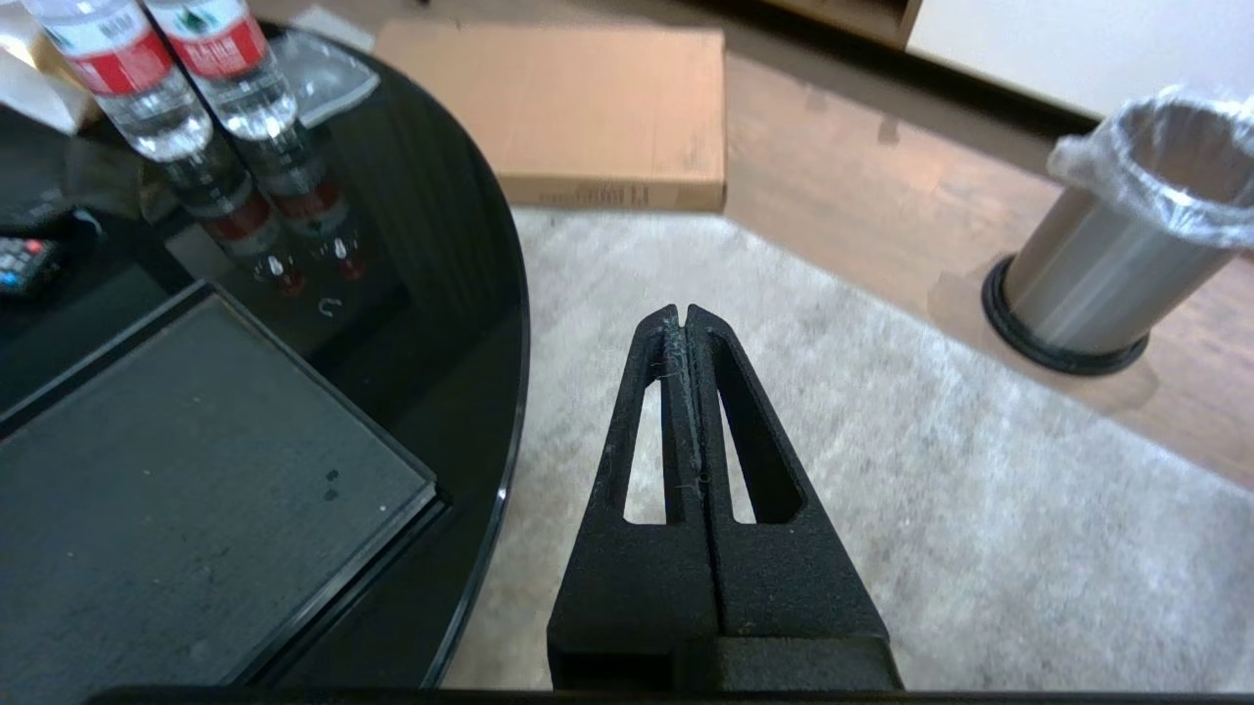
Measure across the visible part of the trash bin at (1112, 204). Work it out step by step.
Physical size ≈ 23.1 cm
Opposite edges: (1056, 148), (1196, 288)
Size in the image = sqrt((1196 - 1056)^2 + (288 - 148)^2) = 198 px
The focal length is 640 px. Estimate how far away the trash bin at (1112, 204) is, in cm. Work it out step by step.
Distance from the camera = focal length * physical size / size in the image = 640 * 23.1 / 198 = 74.7 cm
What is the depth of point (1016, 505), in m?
0.815
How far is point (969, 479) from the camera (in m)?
0.834
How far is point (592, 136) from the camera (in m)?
1.112
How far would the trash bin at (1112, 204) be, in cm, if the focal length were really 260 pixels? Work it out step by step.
Distance from the camera = focal length * physical size / size in the image = 260 * 23.1 / 198 = 30.3 cm
